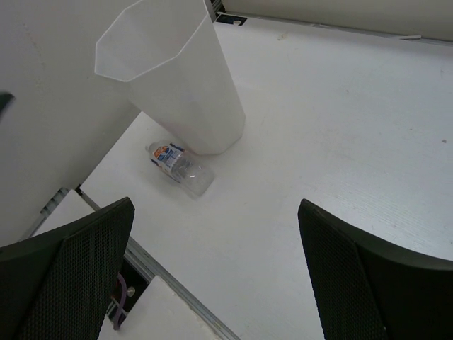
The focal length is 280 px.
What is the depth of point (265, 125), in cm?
63.8
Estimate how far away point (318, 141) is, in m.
0.572
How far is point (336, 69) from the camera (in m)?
0.635
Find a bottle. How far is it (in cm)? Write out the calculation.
Pixel: (177, 163)
Edge pixels: (171, 177), (188, 153)
Apparent size = sqrt((188 - 171)^2 + (177 - 153)^2) = 29 px
True size: about 6.6 cm
Distance from the camera = focal length * true size / apparent size = 280 * 6.6 / 29 = 63.7 cm
